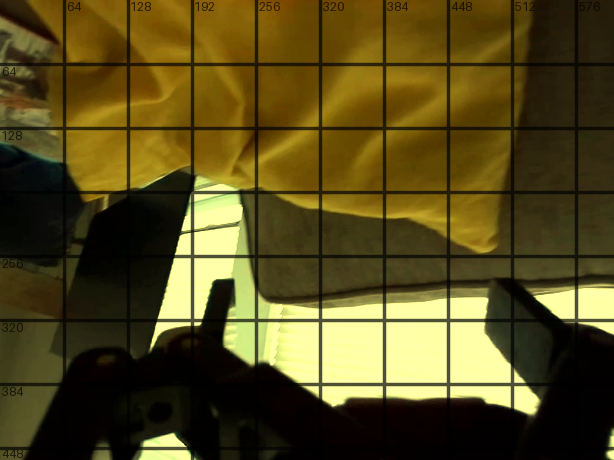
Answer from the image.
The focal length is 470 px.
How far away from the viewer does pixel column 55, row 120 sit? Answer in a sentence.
It's 37.5cm away.
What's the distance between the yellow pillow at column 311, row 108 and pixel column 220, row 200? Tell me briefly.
~107.3cm
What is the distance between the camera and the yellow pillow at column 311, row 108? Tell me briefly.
Roughly 30.4cm from the viewpoint.
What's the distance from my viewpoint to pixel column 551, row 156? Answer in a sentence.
I'd say 32.3cm.
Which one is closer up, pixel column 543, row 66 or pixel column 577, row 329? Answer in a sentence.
Pixel column 577, row 329 is nearer.
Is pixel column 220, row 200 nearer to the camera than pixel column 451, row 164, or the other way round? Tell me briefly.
Closer: pixel column 451, row 164
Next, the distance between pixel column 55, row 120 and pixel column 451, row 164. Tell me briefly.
Approximately 31.0cm.
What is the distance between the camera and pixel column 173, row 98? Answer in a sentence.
Pixel column 173, row 98 sits about 33.1cm away.
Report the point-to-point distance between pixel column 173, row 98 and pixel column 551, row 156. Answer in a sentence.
They're about 26.1cm apart.
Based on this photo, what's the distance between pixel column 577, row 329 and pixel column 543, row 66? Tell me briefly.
Somewhere around 23.7cm.
